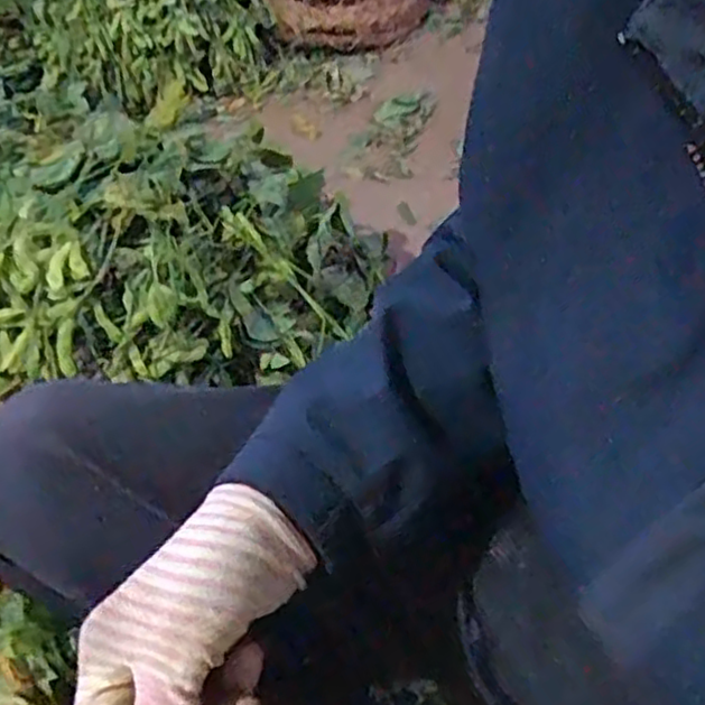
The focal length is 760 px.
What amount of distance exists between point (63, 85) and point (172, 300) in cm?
88.3

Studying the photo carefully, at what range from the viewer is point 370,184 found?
127.3cm

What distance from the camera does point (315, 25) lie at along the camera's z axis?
151.4 centimetres

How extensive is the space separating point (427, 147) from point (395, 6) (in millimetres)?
426

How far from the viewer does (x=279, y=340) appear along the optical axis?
0.88 metres

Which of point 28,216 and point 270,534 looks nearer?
point 270,534

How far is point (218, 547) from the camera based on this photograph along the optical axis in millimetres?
339

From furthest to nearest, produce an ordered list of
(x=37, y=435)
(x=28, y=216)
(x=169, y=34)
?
(x=169, y=34), (x=28, y=216), (x=37, y=435)

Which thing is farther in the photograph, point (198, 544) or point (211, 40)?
point (211, 40)

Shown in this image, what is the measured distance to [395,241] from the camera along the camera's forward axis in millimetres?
1162

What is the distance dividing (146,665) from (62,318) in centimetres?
53.8

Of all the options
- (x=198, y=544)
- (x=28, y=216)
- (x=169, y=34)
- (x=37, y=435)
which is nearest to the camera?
(x=198, y=544)

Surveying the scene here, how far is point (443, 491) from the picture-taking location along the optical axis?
0.42m

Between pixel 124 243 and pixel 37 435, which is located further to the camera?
pixel 124 243

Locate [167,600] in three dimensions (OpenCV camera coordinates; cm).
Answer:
(-8.0, 10.7, 32.9)

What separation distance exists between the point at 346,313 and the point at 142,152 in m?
0.33

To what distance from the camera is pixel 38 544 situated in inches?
15.98

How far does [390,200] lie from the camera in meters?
1.23

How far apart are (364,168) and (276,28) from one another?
0.43 metres

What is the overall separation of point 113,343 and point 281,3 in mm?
987

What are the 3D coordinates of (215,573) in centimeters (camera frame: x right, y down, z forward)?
(-6.0, 9.6, 33.2)

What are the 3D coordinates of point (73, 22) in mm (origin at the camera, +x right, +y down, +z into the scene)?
(-543, -641, 1456)

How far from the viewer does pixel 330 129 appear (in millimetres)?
1394
